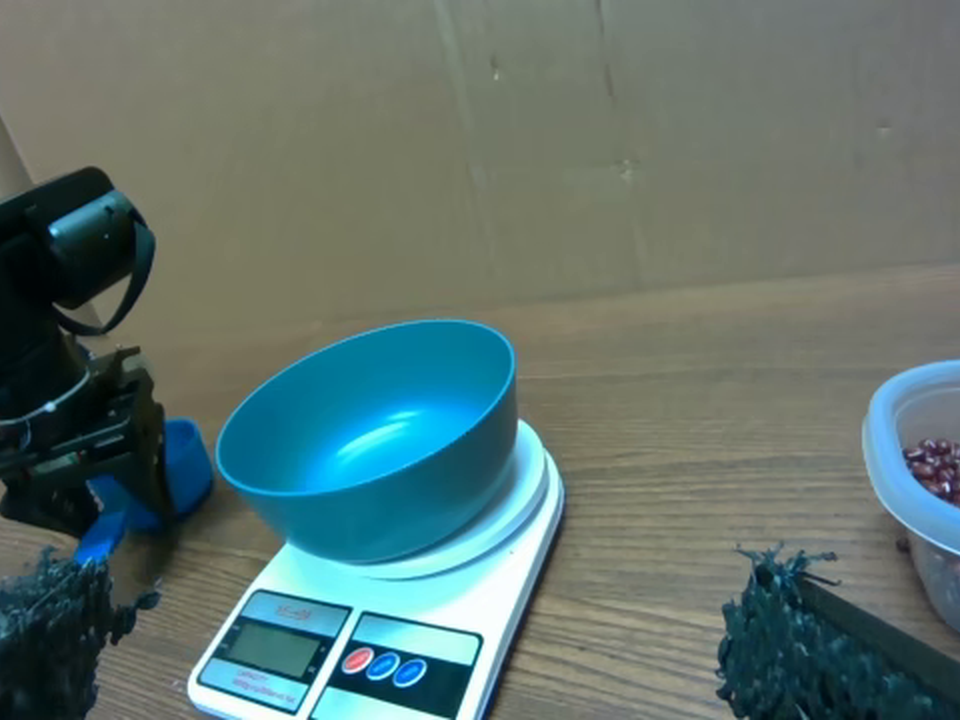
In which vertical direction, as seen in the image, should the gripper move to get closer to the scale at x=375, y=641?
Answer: down
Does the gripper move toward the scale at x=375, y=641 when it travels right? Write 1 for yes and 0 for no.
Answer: 0
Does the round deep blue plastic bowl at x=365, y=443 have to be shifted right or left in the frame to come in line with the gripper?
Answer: right
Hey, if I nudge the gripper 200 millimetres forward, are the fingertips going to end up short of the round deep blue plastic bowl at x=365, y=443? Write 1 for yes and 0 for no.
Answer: 1
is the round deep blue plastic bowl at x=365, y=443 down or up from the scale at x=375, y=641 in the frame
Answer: up
